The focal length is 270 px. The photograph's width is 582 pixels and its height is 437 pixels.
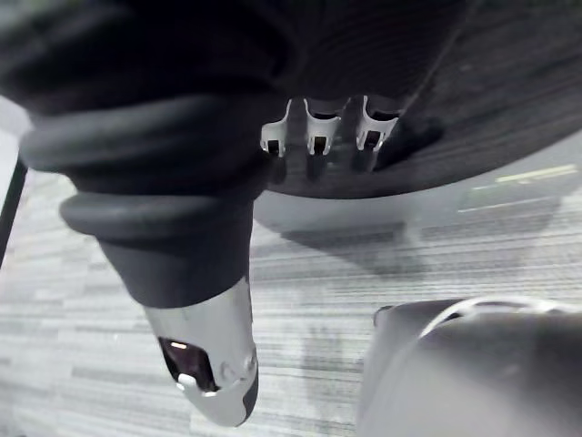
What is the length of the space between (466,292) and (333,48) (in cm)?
57.1

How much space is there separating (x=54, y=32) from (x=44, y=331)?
1.231 m

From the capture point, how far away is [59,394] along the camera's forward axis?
2.698 ft

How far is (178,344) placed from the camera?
108 millimetres

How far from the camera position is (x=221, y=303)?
3.70 inches

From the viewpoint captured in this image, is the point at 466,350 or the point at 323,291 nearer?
the point at 466,350

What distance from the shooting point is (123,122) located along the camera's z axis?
5.2 cm

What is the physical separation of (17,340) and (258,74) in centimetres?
138.0

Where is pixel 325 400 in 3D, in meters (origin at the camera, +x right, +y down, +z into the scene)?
(0.082, 0.342, 0.545)

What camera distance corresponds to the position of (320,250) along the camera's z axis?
2.107 feet

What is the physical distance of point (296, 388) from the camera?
0.570m

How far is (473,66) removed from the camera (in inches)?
8.30

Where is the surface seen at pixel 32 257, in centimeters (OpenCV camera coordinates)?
(-99.6, 11.7, 108.0)

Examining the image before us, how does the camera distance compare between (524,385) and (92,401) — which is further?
(92,401)

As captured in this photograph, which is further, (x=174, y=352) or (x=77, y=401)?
(x=77, y=401)

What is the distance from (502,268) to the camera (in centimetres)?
50.4

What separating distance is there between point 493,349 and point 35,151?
7.97 inches

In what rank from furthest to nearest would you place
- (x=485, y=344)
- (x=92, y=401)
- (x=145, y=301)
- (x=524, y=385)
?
1. (x=92, y=401)
2. (x=485, y=344)
3. (x=524, y=385)
4. (x=145, y=301)

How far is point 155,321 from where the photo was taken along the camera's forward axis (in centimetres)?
10.1

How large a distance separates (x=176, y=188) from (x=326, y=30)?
55 mm

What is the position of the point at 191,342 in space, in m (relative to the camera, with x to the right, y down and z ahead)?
(-0.036, 0.045, 0.107)

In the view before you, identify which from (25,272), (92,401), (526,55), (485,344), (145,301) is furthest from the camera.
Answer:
(25,272)

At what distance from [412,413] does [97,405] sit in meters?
0.923
